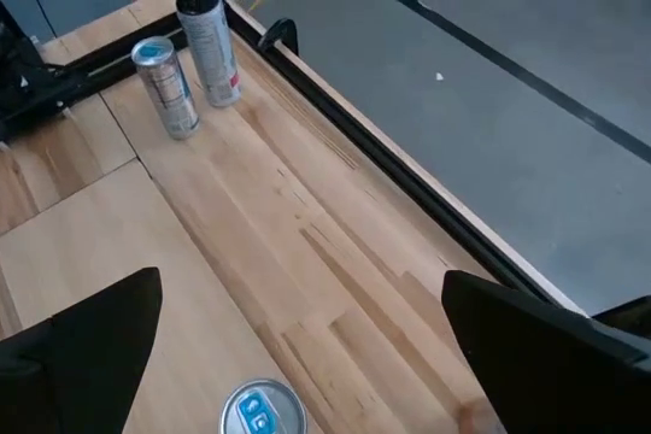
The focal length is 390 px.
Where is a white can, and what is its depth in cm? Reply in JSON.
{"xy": [212, 47], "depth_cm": 50.7}
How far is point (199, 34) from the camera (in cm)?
48.8
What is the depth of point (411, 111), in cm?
169.0
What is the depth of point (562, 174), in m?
1.477
